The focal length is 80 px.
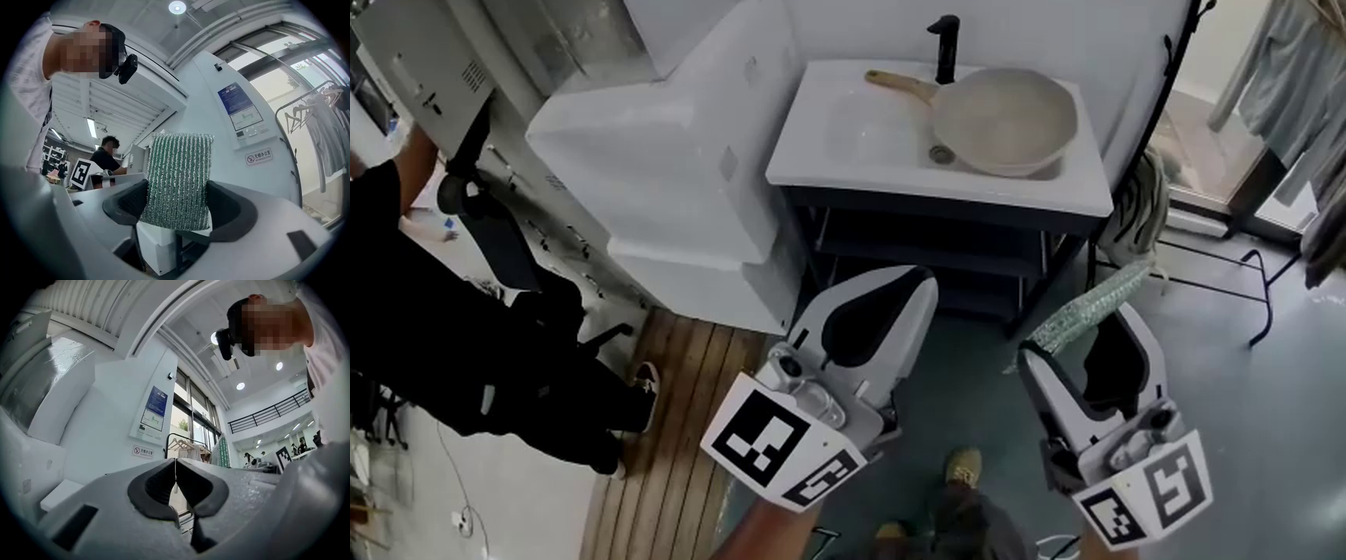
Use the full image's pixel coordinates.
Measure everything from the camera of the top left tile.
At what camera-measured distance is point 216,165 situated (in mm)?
818

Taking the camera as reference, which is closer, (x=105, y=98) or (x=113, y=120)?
(x=105, y=98)

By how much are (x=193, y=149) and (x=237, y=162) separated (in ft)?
2.747

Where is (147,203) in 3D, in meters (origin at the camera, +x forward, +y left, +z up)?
(0.078, 0.032, -0.072)

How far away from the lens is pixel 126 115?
199.0 centimetres

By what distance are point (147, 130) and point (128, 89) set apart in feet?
4.252

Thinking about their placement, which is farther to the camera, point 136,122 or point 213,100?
point 136,122

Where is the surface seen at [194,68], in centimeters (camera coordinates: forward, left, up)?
(183.5, -48.4, 196.9)

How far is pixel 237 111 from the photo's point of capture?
756 mm

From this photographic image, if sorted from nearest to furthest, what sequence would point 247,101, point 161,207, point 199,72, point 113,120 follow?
1. point 161,207
2. point 247,101
3. point 199,72
4. point 113,120

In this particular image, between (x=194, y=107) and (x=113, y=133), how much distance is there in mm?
2788

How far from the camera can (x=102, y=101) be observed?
4.812 ft

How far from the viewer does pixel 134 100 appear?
165.2 centimetres

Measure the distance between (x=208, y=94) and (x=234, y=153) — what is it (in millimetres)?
975

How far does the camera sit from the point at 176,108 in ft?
5.199

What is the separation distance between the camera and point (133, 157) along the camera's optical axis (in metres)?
0.972

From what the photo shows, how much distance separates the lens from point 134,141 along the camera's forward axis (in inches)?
122.22
